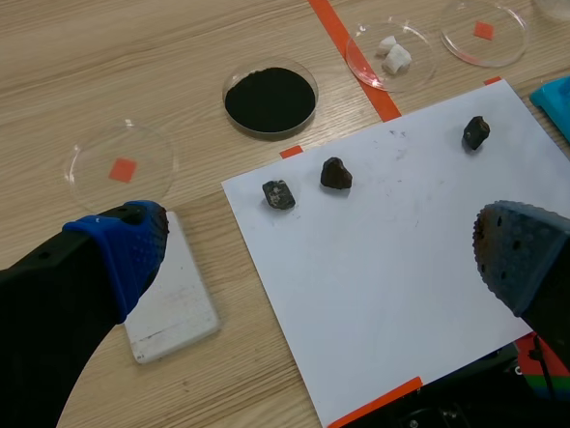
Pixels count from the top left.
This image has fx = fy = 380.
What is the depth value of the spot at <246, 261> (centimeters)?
30.2 centimeters
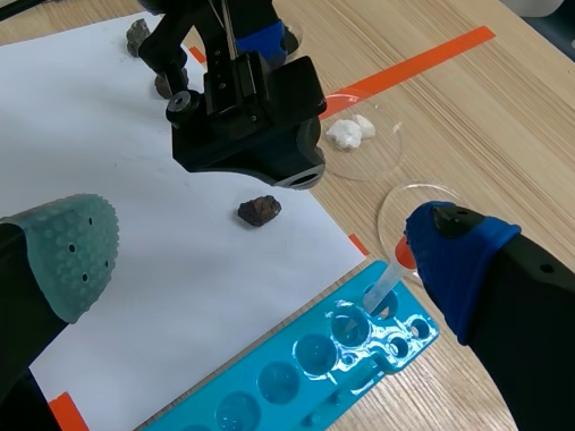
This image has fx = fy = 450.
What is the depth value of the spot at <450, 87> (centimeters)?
43.7 centimeters
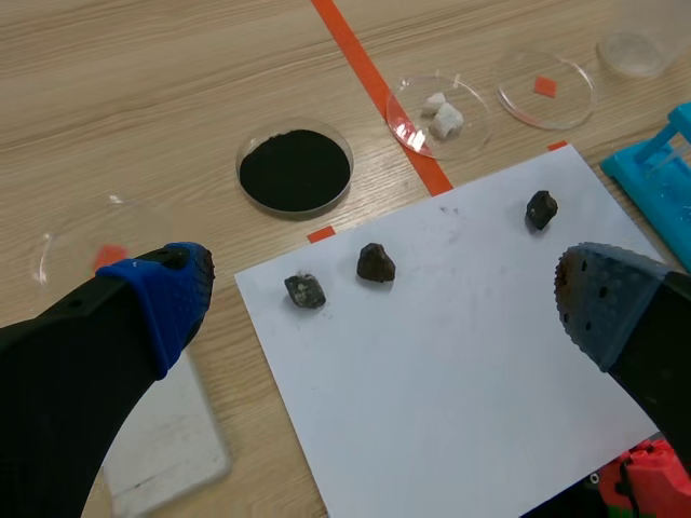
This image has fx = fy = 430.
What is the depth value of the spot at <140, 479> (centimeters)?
22.9 centimeters
